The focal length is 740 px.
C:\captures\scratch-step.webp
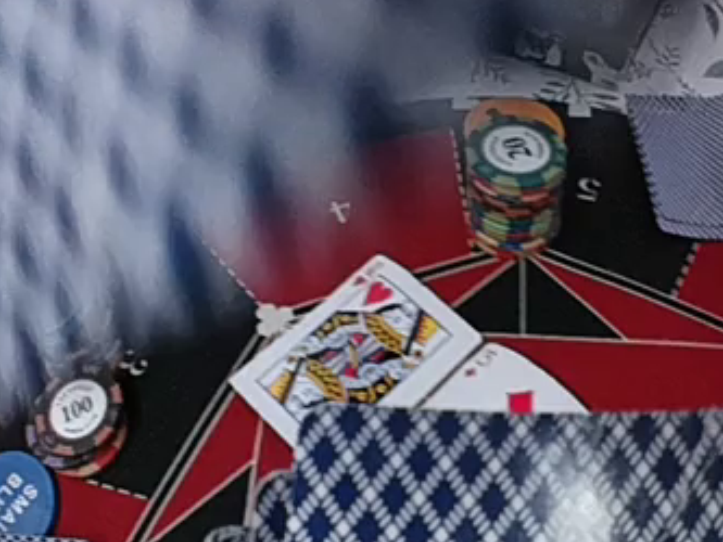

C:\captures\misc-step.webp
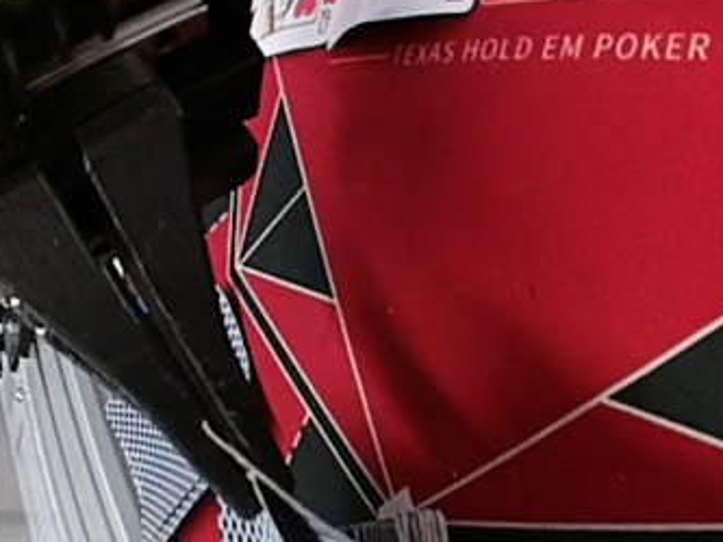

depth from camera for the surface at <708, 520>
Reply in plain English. Along the camera's viewing axis, the surface at <708, 520> is 0.103 m out.
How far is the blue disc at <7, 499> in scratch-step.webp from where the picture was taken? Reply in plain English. The distance from the camera to the blue disc at <7, 499> in scratch-step.webp is 0.269 m.
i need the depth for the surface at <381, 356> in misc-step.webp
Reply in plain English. The depth of the surface at <381, 356> in misc-step.webp is 0.174 m.
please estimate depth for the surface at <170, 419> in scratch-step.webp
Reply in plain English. The surface at <170, 419> in scratch-step.webp is at a depth of 0.287 m.
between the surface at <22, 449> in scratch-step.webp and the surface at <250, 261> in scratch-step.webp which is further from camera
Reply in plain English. When the surface at <22, 449> in scratch-step.webp and the surface at <250, 261> in scratch-step.webp are compared by camera distance, the farther is the surface at <250, 261> in scratch-step.webp.
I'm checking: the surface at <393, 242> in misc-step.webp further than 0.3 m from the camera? Nope.
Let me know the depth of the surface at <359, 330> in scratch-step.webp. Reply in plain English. The estimated depth of the surface at <359, 330> in scratch-step.webp from the camera is 0.296 m.
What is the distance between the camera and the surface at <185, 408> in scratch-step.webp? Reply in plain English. The camera's distance to the surface at <185, 408> in scratch-step.webp comes out to 0.288 m.
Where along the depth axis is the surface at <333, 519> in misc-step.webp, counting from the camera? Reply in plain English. From where the picture was taken, the surface at <333, 519> in misc-step.webp is about 0.179 m away.
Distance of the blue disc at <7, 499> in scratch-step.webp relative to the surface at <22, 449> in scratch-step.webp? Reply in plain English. Measured point to point, the surface at <22, 449> in scratch-step.webp and the blue disc at <7, 499> in scratch-step.webp are 0.023 m apart.
